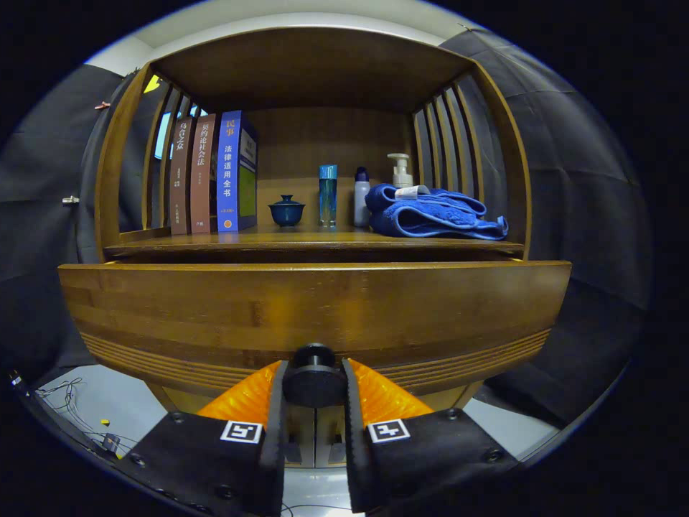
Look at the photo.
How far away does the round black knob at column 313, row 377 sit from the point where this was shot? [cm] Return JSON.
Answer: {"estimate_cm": 10.2}
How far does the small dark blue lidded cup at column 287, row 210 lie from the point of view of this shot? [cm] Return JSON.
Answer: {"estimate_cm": 43.1}
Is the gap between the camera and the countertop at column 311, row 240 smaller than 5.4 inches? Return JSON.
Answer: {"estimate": false}
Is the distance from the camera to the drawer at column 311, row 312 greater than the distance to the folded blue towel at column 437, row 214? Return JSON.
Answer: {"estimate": false}
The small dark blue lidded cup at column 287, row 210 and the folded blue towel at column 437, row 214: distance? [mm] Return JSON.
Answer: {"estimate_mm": 279}
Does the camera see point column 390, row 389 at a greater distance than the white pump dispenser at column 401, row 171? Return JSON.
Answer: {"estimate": false}
